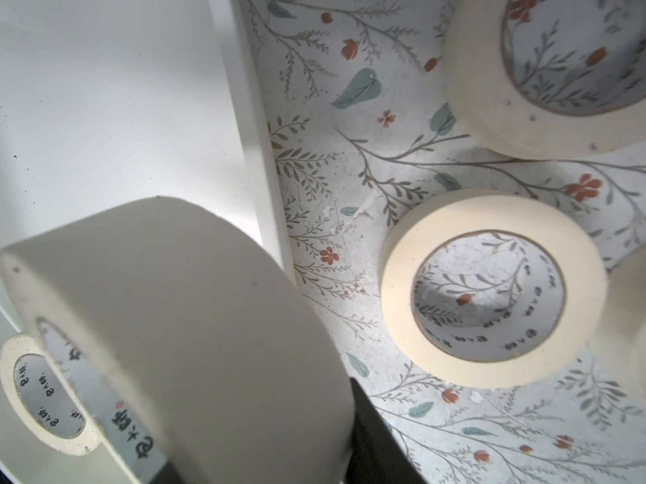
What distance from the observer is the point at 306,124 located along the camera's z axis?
19.7 cm

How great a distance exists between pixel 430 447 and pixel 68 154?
41.1cm

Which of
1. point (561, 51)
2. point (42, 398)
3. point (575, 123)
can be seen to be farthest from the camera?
point (42, 398)

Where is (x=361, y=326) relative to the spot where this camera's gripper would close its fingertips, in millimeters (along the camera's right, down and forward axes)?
(40, 16, 135)

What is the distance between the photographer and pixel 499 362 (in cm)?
18.2

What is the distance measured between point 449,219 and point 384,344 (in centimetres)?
11.3

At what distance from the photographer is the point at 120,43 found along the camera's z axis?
0.198 meters

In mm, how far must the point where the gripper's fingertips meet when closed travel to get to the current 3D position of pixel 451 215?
126

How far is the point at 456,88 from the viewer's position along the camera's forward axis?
157 mm

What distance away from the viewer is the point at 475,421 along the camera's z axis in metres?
0.235

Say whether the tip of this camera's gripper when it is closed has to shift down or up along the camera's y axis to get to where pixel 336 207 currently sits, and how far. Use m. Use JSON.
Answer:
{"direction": "up", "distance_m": 0.074}

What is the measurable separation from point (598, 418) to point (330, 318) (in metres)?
0.197

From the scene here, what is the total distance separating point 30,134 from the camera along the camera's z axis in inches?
9.05

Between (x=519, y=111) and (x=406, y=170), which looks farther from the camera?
(x=406, y=170)

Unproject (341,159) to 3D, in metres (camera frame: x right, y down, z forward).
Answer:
(0.012, -0.056, 0.200)

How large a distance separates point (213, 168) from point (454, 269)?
198mm

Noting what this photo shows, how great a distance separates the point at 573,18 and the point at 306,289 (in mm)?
225

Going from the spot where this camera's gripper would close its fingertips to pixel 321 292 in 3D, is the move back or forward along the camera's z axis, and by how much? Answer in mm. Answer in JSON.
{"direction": "forward", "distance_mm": 133}

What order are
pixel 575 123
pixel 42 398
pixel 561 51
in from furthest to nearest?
pixel 42 398 → pixel 561 51 → pixel 575 123

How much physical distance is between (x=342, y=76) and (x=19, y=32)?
28.7 centimetres

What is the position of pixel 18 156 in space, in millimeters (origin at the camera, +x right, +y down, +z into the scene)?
(-307, -81, 238)

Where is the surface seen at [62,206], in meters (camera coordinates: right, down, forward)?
(-0.263, -0.034, 0.244)

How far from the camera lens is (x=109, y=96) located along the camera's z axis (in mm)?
210

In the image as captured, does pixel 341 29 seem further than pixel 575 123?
Yes

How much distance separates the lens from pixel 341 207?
20.8 centimetres

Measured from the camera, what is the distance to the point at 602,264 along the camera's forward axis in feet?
0.532

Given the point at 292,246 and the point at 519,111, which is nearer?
the point at 519,111
